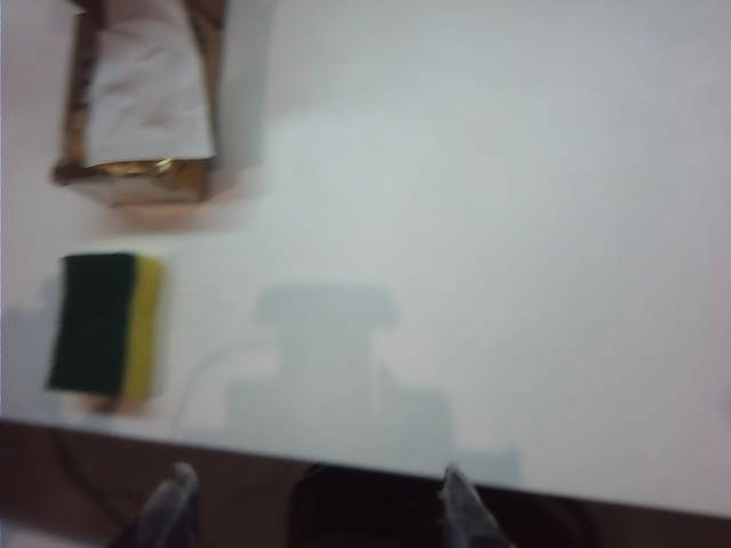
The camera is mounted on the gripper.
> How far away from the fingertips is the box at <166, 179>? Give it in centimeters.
30.0
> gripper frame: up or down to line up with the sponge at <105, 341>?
down
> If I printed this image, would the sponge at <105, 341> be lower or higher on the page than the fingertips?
higher
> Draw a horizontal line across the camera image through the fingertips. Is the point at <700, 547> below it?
yes
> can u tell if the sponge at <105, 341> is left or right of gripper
left
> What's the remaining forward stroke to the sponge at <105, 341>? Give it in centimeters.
21.8
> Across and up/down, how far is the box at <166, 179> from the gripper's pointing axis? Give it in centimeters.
left: 13.4 / down: 4.7
